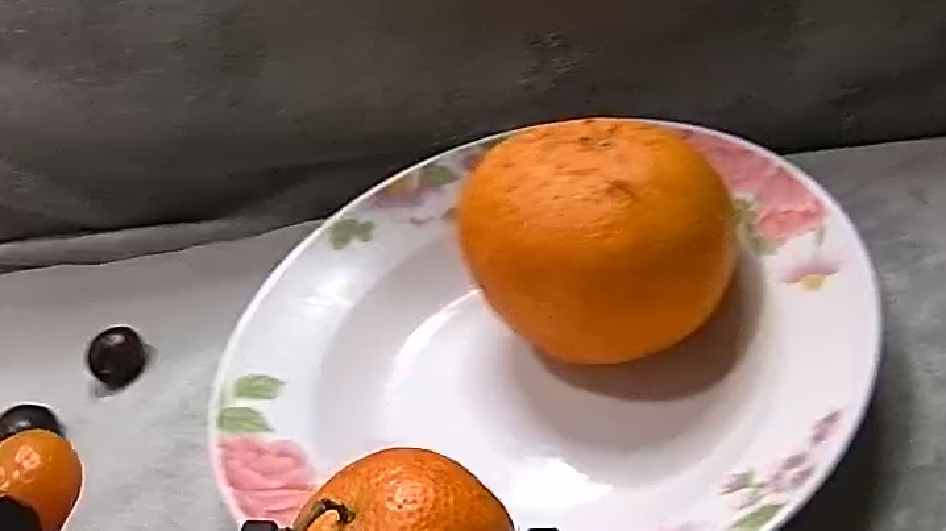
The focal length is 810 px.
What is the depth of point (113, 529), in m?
0.25
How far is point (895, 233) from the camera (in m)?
0.21
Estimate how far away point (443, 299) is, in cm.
26.1
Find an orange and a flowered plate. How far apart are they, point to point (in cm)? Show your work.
Orange: pixel (593, 227), depth ≈ 18.4 cm
Flowered plate: pixel (673, 459), depth ≈ 18.9 cm
Offset across the image ≈ 6.0 cm
Depth offset = 18.9 - 18.4 = 0.5 cm
Total distance = sqrt(offset across the image^2 + depth offset^2) = sqrt(6.0^2 + 0.5^2) = 6.0 cm
